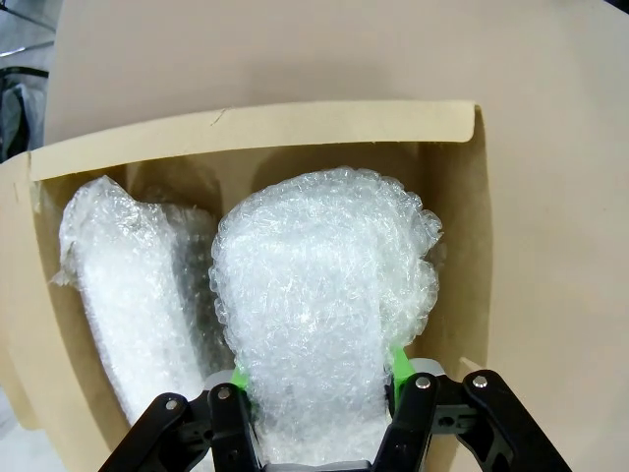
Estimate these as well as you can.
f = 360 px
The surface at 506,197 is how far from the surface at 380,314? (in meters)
0.143 meters.

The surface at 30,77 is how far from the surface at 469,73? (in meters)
1.536 meters.

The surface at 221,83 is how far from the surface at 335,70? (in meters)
0.067 meters.

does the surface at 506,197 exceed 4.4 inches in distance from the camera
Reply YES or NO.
YES.

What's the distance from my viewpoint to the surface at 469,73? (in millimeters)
183 millimeters.

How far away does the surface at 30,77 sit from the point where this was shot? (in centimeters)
95.8 centimeters.

